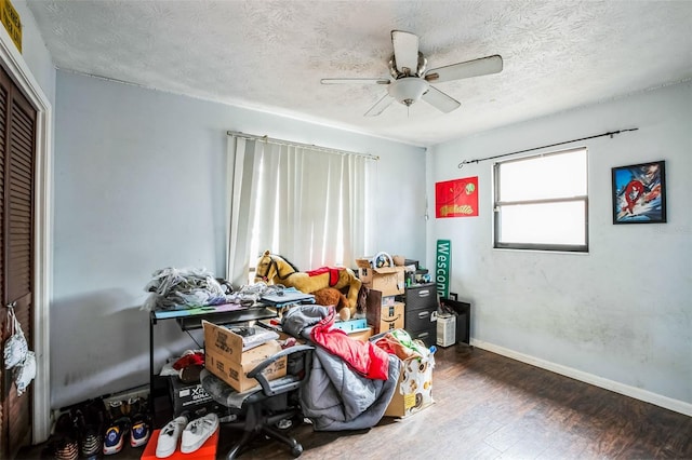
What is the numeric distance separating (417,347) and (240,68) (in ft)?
7.85

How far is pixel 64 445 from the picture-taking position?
1.75m

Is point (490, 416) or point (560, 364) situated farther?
point (560, 364)

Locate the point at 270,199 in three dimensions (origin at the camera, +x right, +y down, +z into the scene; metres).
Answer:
(-0.69, -0.28, 2.96)

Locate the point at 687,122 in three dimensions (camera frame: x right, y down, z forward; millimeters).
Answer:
(2431, -767, 2297)

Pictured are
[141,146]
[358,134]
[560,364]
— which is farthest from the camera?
[358,134]

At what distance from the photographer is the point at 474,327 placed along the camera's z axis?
12.0 ft

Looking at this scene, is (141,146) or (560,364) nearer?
(141,146)

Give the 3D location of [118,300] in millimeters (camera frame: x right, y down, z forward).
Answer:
(-1668, 519, 2361)

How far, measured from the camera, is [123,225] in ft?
7.79

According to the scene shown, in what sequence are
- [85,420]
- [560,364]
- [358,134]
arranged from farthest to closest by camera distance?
[358,134] > [560,364] > [85,420]

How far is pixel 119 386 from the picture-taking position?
2359 mm

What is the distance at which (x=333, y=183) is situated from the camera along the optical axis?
11.0 feet

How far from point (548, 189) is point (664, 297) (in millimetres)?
1234

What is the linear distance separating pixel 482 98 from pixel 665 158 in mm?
1385

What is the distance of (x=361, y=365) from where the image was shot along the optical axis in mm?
2025

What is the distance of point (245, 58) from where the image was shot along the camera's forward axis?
81.0 inches

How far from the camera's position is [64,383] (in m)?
2.19

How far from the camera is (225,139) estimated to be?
278cm

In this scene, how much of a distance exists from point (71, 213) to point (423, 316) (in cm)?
318

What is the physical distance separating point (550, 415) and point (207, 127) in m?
3.42

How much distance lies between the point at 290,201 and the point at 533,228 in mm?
2450
